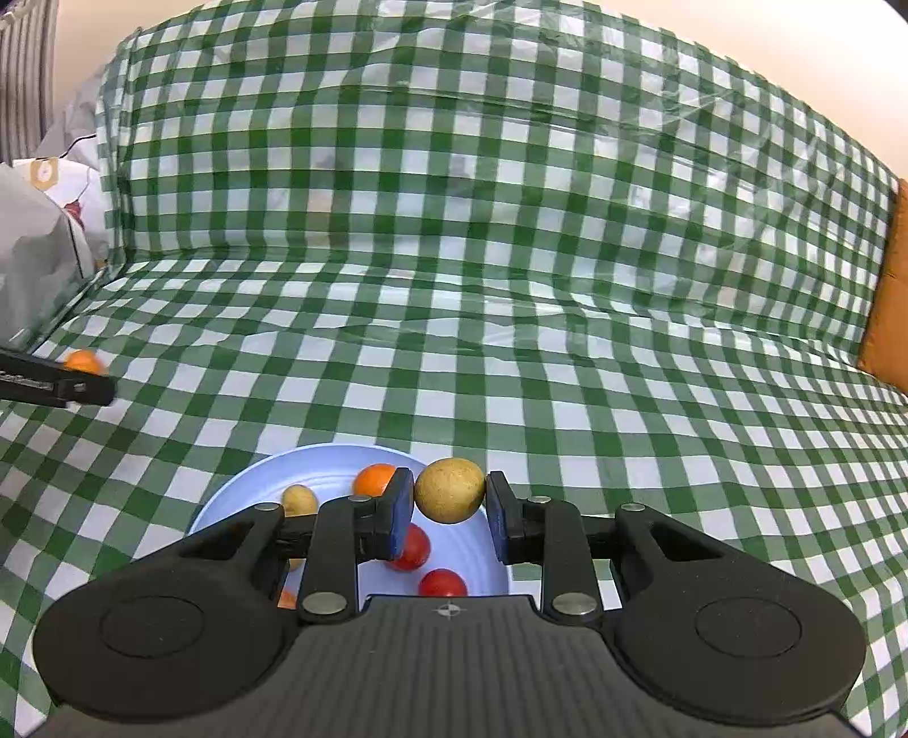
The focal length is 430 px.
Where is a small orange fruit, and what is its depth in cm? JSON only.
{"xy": [370, 482], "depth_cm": 26.8}
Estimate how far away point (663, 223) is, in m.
0.519
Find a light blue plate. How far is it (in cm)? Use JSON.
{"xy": [326, 467], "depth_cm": 29.4}
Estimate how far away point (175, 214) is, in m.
0.506
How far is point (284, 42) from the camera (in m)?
0.412
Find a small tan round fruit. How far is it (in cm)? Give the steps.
Pixel: (449, 490)
Endpoints: (449, 458), (449, 523)
Span in pixels = 523 − 458 = 65 px
Real span ≈ 2.2 cm
Depth = focal length × real span / span in pixels = 430 × 2.2 / 65 = 14.6 cm
